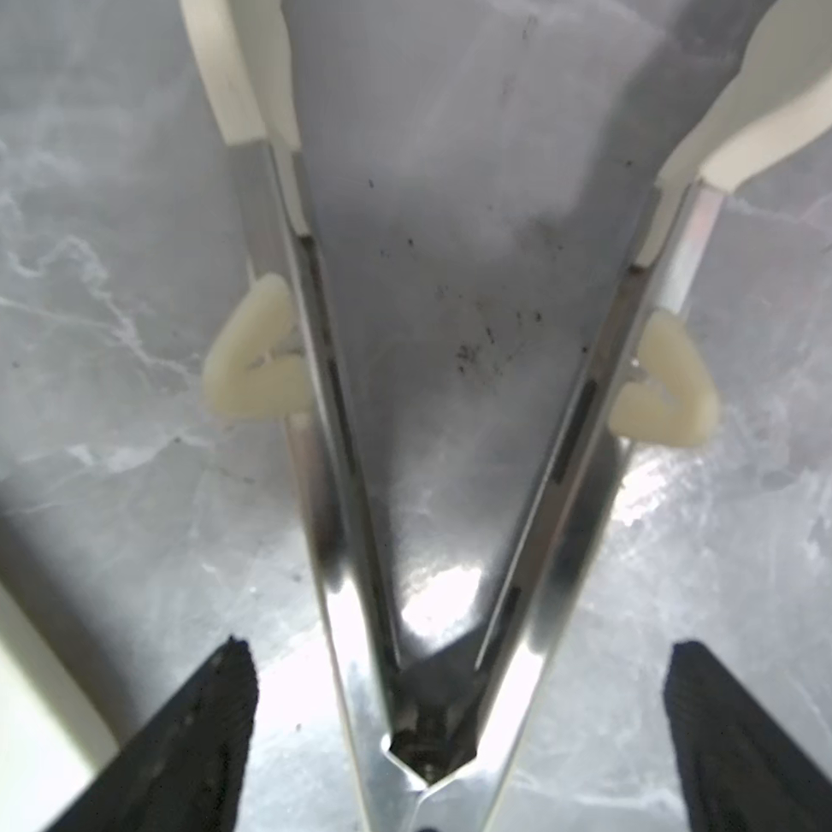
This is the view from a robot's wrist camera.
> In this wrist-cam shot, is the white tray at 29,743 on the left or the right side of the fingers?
Left, I think.
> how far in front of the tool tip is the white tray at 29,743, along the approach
About 1.2 cm.
